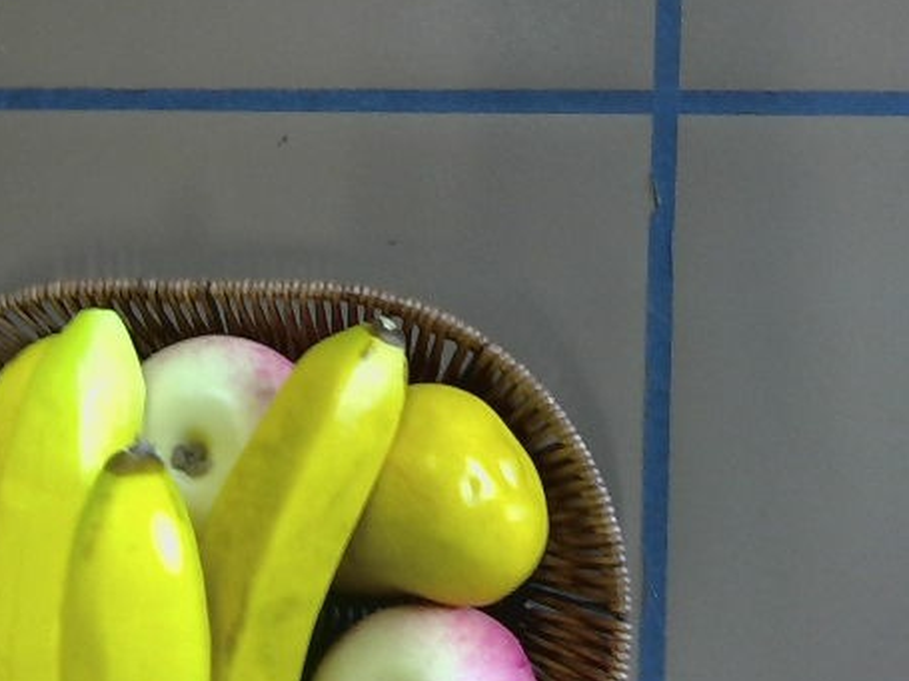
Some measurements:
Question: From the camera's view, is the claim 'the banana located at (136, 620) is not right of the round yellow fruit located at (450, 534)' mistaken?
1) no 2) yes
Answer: 1)

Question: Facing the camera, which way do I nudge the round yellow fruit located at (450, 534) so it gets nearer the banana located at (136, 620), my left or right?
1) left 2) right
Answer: 2)

